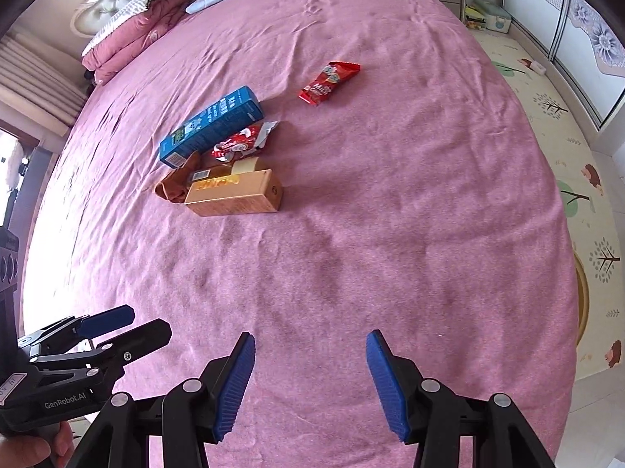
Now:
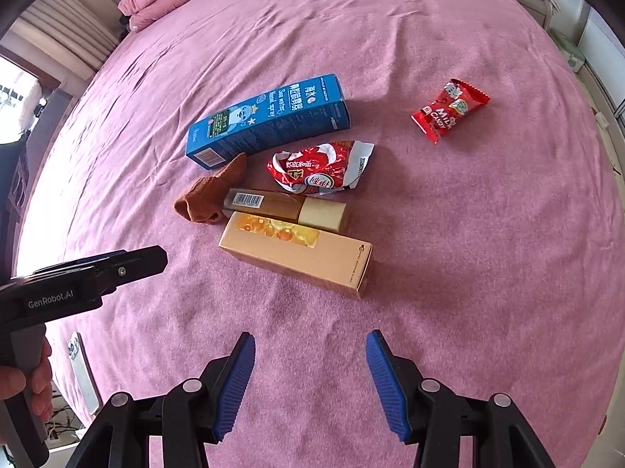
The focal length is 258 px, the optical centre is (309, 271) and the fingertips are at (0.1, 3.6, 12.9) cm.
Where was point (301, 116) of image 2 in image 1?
[228, 116]
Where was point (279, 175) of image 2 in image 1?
[217, 153]
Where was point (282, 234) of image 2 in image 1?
[220, 183]
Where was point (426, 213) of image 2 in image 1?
[315, 149]
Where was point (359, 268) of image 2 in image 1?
[265, 182]
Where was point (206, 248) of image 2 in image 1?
[179, 217]
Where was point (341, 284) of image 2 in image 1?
[255, 196]
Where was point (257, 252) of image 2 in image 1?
[207, 197]
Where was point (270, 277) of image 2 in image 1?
[220, 219]
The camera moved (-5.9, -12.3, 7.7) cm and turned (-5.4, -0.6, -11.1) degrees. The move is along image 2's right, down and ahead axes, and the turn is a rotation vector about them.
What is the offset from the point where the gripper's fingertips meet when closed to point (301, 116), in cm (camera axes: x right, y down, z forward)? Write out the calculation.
In image 1: (228, 116)
Lens distortion: too large to triangulate
Depth by eye ≈ 21.0 cm
Right of the camera ≈ -0.8 cm
Down from the camera ≈ -14.6 cm
Offset = (right, down, depth) − fingertips = (-0.8, -14.6, 21.0) − (0.1, 3.6, 12.9) = (-0.9, -18.2, 8.1) cm
If I closed now, would that point be between the fingertips? no
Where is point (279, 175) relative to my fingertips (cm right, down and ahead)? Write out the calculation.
In image 1: (217, 153)
Lens distortion: too large to triangulate
Depth by eye ≈ 21.0 cm
Right of the camera ≈ -2.6 cm
Down from the camera ≈ -8.3 cm
Offset = (right, down, depth) − fingertips = (-2.6, -8.3, 21.0) − (0.1, 3.6, 12.9) = (-2.7, -11.9, 8.1) cm
If I closed now, would that point be between the fingertips? no
